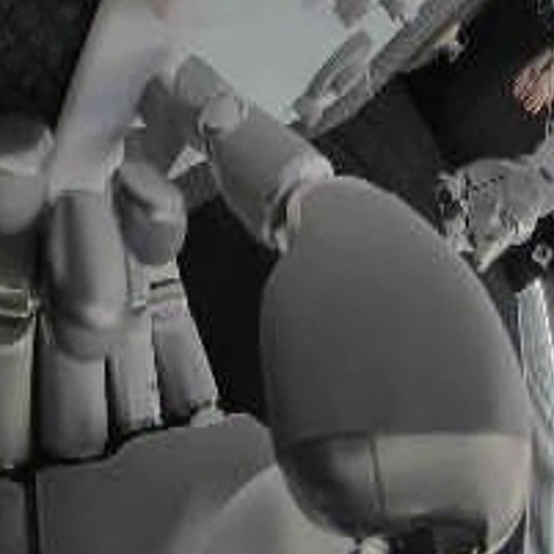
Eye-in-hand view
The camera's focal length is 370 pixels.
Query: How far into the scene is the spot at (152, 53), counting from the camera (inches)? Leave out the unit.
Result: 4.1
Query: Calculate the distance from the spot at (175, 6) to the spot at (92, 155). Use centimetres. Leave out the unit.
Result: 7.4
